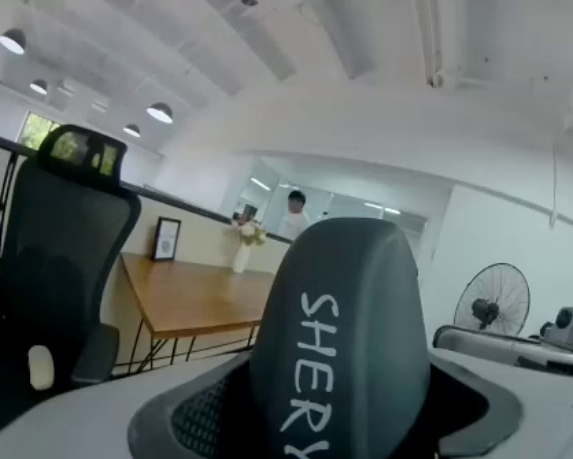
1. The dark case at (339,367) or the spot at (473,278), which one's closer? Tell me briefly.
It looks like the dark case at (339,367) is nearer.
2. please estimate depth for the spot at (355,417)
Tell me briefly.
5 centimetres or so.
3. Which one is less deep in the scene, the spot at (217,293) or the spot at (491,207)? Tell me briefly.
I'd say the spot at (217,293).
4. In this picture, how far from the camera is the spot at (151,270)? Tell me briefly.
The camera is 79 centimetres from the spot at (151,270).
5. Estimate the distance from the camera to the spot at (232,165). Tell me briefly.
Maybe 403 centimetres.
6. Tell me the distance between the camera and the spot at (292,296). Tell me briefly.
It's roughly 8 centimetres from the lens.
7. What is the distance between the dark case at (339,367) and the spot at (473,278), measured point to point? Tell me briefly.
194 centimetres or so.
